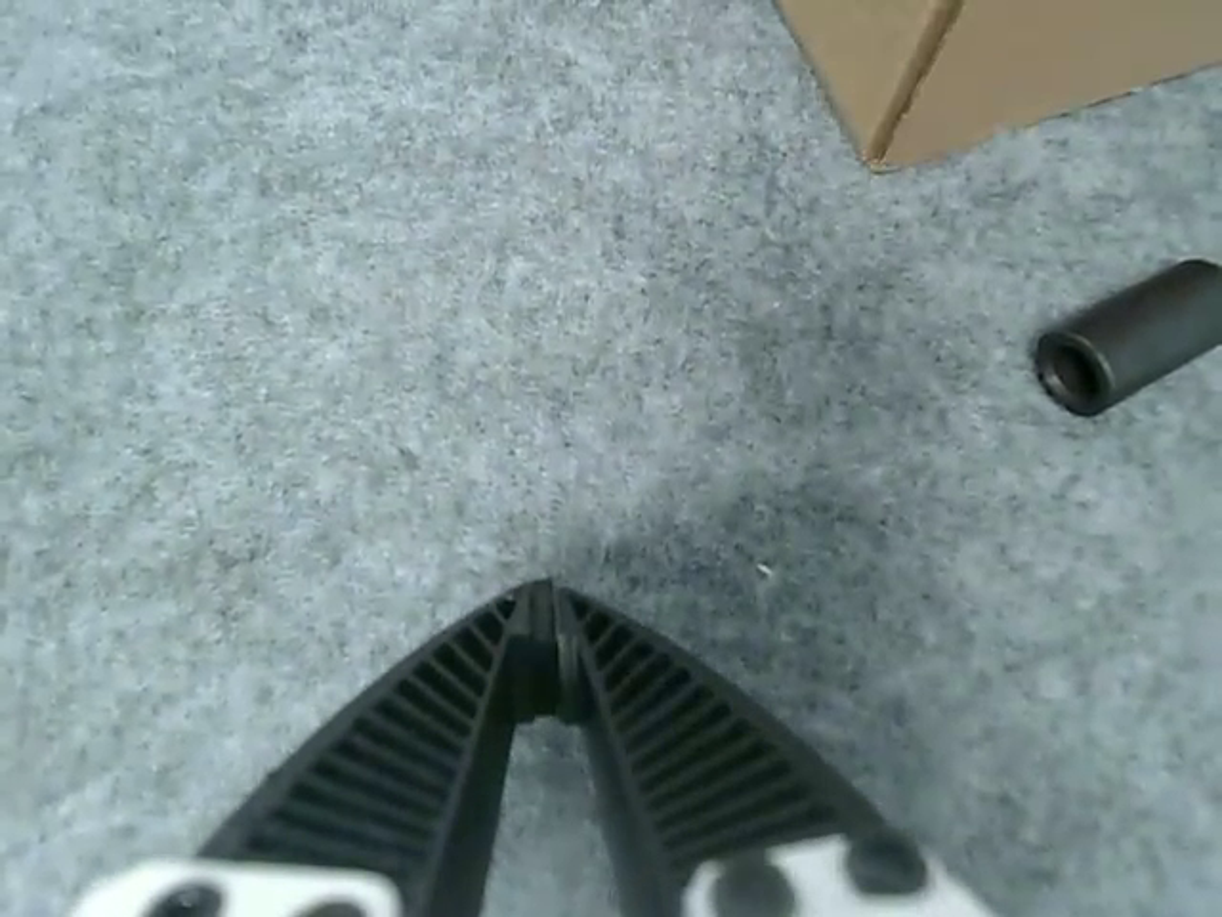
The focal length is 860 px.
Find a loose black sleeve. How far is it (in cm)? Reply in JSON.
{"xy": [1131, 335], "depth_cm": 15.8}
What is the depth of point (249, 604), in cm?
15.4
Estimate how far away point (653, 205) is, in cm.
18.1
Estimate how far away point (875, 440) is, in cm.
16.7
